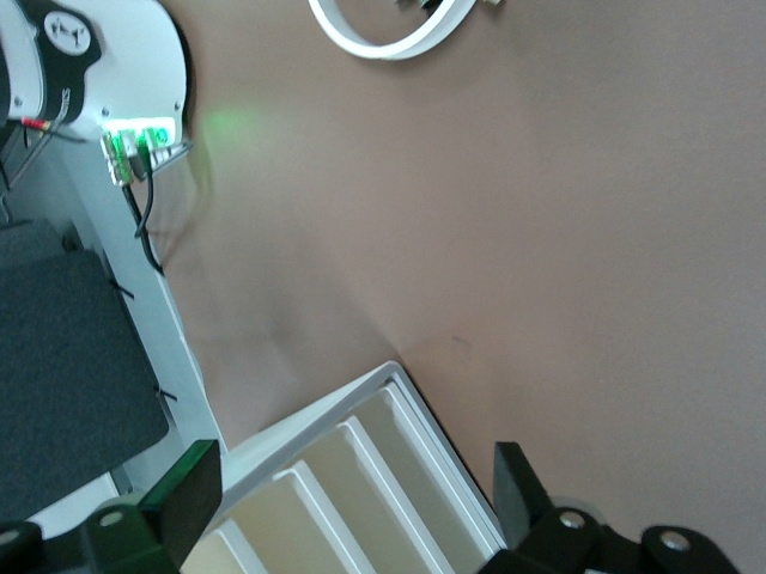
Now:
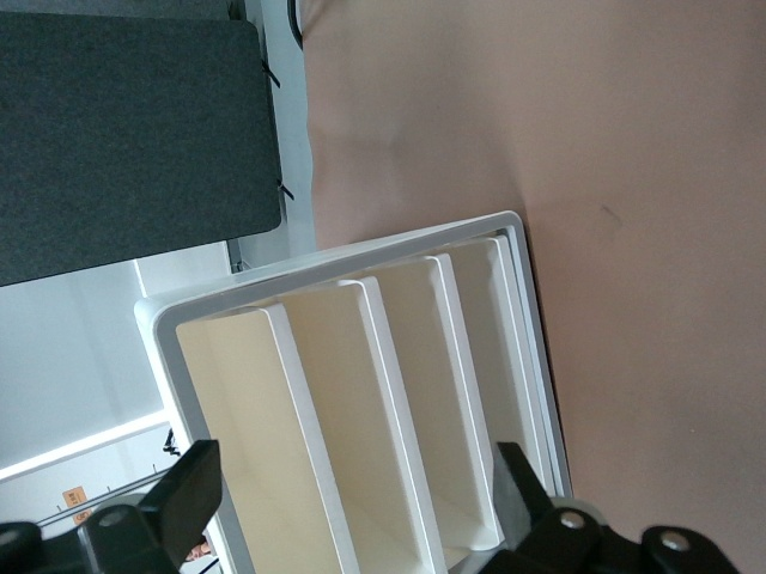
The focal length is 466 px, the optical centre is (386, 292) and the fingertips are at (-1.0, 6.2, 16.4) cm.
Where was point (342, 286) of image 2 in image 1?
[277, 480]
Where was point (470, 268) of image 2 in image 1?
[376, 418]
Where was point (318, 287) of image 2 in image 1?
[257, 489]
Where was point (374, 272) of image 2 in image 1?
[299, 455]
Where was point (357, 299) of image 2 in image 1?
[293, 486]
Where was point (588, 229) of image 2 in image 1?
[450, 356]
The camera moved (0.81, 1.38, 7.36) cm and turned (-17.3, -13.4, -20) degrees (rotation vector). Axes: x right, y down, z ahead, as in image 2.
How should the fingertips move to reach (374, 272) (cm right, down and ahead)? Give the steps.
Same point in image 1: (299, 455)
Lens distortion: small, but the point shifts too little to triangulate reliably
Depth by eye ≈ 32.8 cm
Right of the camera = (x − centre x) × depth ÷ focal length = (374 − 386) × 32.8 ÷ 466 = -0.8 cm
Down from the camera = (y − centre y) × depth ÷ focal length = (272 − 292) × 32.8 ÷ 466 = -1.4 cm
From the fingertips = (right, down, depth) − fingertips = (-0.8, -1.4, 32.8) − (-1.0, 6.2, 16.4) = (0.2, -7.6, 16.4) cm
Between the fingers? no
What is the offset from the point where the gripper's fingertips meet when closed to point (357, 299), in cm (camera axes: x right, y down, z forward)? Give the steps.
Same point in image 1: (293, 486)
Lens distortion: small, but the point shifts too little to triangulate reliably
Depth by eye ≈ 32.4 cm
Right of the camera = (x − centre x) × depth ÷ focal length = (357 − 386) × 32.4 ÷ 466 = -2.0 cm
Down from the camera = (y − centre y) × depth ÷ focal length = (299 − 292) × 32.4 ÷ 466 = 0.5 cm
From the fingertips = (right, down, depth) − fingertips = (-2.0, 0.5, 32.4) − (-1.0, 6.2, 16.4) = (-1.0, -5.7, 16.0) cm
Between the fingers? no
